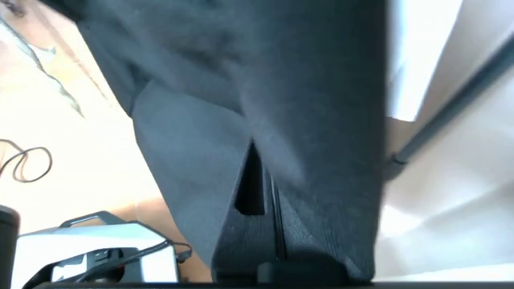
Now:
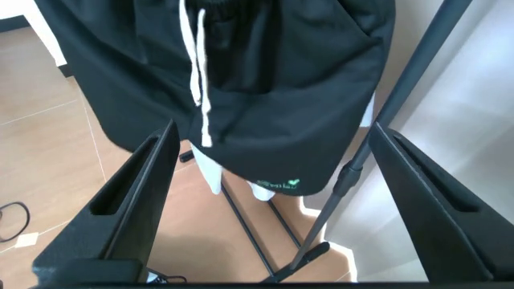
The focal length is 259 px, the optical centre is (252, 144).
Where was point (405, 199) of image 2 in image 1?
on the gripper
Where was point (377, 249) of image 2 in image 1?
[390, 252]
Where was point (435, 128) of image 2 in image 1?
[491, 133]
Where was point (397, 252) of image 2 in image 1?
[412, 259]
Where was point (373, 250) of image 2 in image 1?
[385, 253]
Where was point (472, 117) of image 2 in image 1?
out of view
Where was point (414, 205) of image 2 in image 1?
on the gripper
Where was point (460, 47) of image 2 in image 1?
out of view
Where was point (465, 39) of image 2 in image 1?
out of view
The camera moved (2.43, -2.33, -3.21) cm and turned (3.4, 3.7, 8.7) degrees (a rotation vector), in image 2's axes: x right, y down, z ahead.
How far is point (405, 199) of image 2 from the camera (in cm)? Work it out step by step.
Same point in image 1: it moves with the camera, so can't triangulate
Depth by eye ≈ 10.8 cm
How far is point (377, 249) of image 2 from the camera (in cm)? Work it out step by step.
Same point in image 1: (390, 252)
Lens distortion: small
Without the rotation = (390, 252) rotated by (-3.4, -3.7, -8.7) degrees = (388, 246)
Disparity in x = 388 - 377 = 11 px
Pixels from centre = 388 - 252 = 136 px
Depth = (focal length × move right - pixels from centre × move ahead) / disparity = (259 × 2.43 - 136 × (-3.21)) / 11 = (629.37 - (-436.56)) / 11 = 1065.93 / 11 = 96.9 cm
